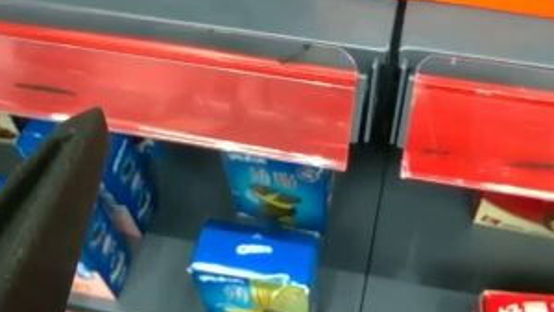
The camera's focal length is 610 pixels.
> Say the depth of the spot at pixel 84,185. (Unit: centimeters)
The camera is 10.7 centimeters from the spot at pixel 84,185.
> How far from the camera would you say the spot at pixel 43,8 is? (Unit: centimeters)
That's 24.8 centimeters.
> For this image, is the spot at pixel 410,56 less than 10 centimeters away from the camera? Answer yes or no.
No.
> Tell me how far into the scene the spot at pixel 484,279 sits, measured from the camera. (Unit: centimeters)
Roughly 58.1 centimeters from the viewpoint.
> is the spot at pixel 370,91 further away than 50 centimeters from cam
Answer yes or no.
No.
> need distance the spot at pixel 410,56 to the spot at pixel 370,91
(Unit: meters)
That's roughly 0.020 meters.
